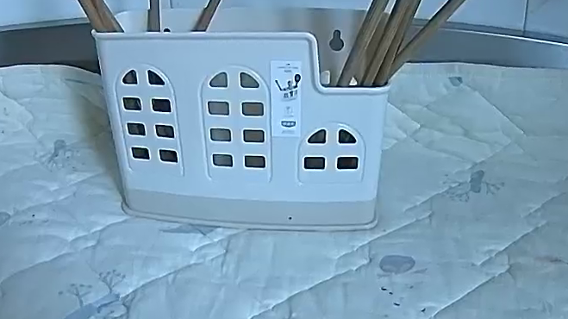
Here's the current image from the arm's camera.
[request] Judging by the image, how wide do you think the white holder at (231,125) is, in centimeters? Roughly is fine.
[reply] 19 cm.
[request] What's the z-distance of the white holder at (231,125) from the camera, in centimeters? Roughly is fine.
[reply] 34 cm.
